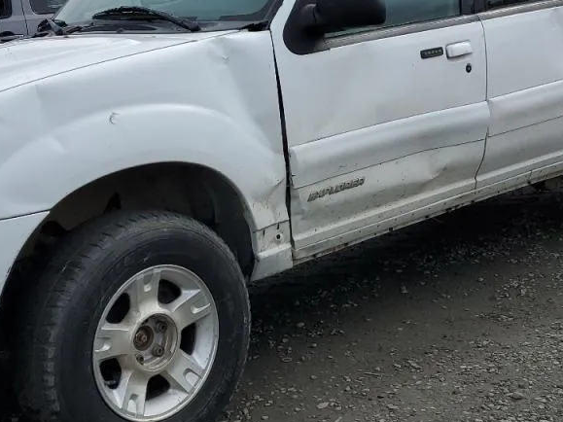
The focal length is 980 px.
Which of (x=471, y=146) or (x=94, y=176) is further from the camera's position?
(x=471, y=146)

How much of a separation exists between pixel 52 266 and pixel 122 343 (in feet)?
1.08

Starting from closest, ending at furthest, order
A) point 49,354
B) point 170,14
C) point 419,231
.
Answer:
point 49,354, point 170,14, point 419,231

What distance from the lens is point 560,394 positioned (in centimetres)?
352

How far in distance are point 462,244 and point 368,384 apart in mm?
1822

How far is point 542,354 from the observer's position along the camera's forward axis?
3871 mm

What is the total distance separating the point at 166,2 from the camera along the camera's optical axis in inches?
152

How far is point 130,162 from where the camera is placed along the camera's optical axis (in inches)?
119

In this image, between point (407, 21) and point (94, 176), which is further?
point (407, 21)

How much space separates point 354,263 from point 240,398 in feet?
5.39

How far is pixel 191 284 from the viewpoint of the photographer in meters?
3.18

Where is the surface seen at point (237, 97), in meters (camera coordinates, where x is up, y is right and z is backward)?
(0.39, -0.15, -3.33)

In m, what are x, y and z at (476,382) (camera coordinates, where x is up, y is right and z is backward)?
(-0.63, 0.72, -3.66)

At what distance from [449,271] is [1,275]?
2.70 m

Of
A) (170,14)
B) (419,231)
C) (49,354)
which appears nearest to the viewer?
(49,354)

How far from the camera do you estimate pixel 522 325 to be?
4181 millimetres

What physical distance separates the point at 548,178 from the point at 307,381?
1711 mm

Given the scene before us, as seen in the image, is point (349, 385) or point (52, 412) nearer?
point (52, 412)

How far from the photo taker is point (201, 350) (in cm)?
325

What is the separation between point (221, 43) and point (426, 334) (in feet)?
5.22

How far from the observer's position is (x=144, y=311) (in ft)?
10.1

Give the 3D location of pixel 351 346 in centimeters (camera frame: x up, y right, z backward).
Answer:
(-56, 29, -408)

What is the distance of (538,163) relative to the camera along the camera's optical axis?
4599mm
